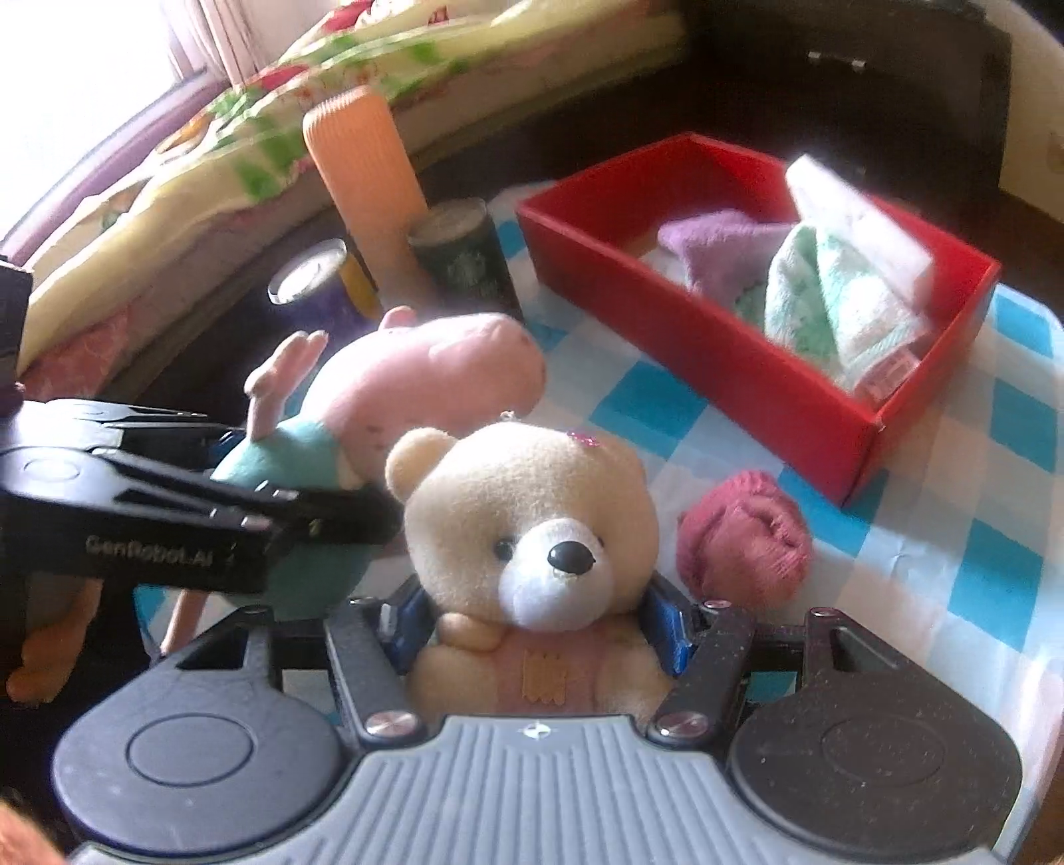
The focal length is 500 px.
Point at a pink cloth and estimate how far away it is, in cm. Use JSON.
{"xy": [744, 545], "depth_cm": 17.1}
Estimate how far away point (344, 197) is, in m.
0.278
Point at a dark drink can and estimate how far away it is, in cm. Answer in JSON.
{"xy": [456, 244], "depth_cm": 27.2}
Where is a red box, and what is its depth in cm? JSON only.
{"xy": [766, 404], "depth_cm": 21.7}
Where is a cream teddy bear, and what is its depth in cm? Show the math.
Position in the image: (530, 527)
Endpoints: (423, 587), (653, 566)
Apparent size = sqrt((653 - 423)^2 + (587 - 566)^2) = 231 px
Physical size ≈ 5.6 cm
Distance from the camera = focal length * physical size / apparent size = 500 * 5.6 / 231 = 12.1 cm
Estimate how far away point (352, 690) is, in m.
0.064
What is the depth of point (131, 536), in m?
0.082
